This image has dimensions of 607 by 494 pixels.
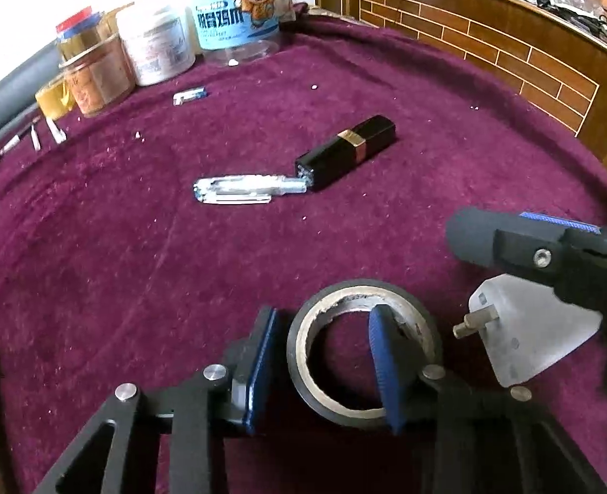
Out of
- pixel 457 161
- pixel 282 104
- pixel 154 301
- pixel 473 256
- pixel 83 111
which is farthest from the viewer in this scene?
pixel 83 111

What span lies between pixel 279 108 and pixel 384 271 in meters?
0.164

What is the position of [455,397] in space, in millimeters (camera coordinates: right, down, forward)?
(38, 38, 63)

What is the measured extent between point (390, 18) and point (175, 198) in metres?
1.076

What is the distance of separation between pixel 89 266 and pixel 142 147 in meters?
0.114

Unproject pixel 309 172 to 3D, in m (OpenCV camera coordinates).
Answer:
(0.003, -0.040, 0.160)

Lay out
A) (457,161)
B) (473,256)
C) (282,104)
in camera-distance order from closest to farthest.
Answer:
(473,256) → (457,161) → (282,104)

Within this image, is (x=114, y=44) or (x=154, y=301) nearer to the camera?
(x=154, y=301)

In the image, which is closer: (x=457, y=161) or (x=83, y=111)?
(x=457, y=161)

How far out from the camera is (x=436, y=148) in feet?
0.616

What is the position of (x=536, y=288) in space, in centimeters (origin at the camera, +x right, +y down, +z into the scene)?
(9.6, 1.8, 9.7)

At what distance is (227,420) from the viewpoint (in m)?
0.065

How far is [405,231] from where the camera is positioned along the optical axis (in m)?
0.151

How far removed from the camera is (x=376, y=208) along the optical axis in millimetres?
161

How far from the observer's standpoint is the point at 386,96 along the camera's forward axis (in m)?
0.229

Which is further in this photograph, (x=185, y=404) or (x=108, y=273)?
(x=108, y=273)

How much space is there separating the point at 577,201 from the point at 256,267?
228 mm

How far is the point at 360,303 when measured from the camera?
4.90 inches

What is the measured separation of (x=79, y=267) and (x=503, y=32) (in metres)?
0.932

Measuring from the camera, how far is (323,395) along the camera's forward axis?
0.326ft

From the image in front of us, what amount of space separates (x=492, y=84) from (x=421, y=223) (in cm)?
18.0

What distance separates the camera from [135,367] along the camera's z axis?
0.389 ft

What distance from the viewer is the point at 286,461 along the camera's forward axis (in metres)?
0.095
